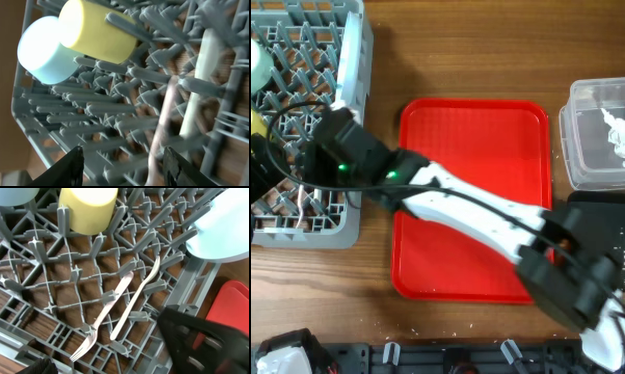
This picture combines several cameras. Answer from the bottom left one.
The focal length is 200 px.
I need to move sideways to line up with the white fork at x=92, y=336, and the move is 3.5 inches left.
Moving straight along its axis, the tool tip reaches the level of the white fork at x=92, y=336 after 6.7 inches.
